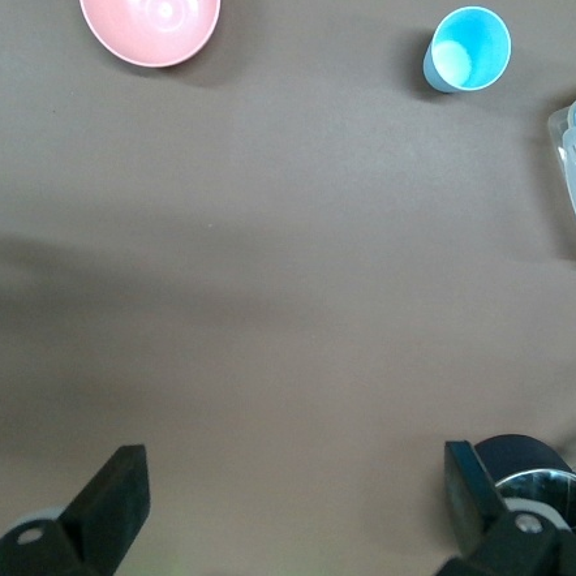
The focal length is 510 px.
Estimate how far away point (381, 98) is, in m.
0.56
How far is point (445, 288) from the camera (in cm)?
60.3
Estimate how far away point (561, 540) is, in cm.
10.0
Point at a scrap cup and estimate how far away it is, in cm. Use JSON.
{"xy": [468, 54], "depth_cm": 54.4}
